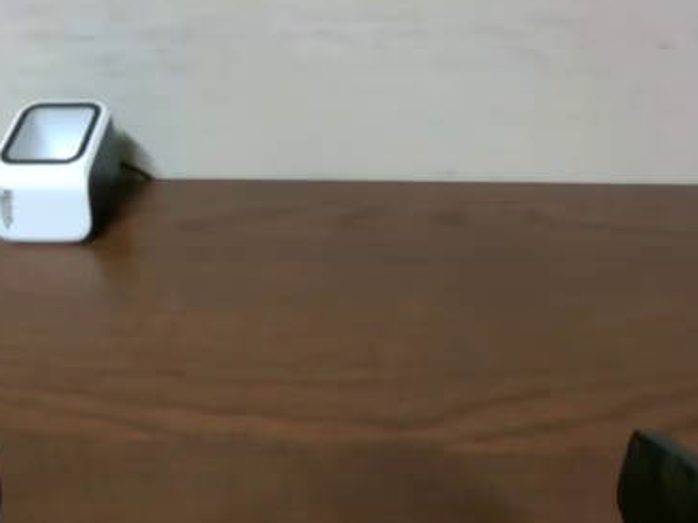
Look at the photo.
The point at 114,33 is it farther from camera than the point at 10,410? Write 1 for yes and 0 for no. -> 1
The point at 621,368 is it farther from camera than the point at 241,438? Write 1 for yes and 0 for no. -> 1
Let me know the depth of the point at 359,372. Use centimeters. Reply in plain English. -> It's roughly 35.9 centimetres from the lens.
